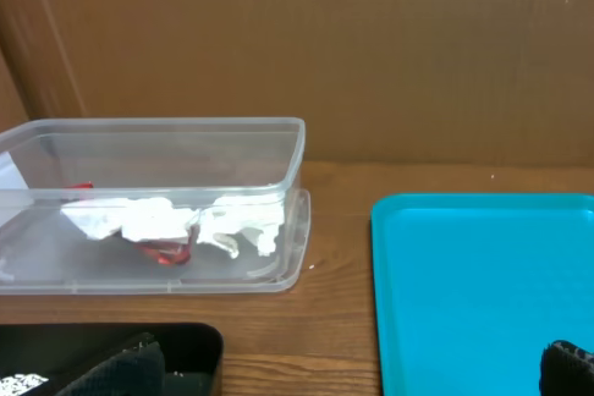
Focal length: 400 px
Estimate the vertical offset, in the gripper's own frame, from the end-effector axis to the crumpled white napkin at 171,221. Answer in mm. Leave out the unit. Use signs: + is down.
+73
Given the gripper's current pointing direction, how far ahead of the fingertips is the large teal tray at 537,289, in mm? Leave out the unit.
229
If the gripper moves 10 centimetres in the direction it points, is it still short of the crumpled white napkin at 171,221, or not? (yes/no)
yes
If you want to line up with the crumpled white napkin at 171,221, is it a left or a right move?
left
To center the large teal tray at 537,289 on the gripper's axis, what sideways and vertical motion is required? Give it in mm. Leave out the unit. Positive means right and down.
+168, +149
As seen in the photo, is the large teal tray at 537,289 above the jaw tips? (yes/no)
yes
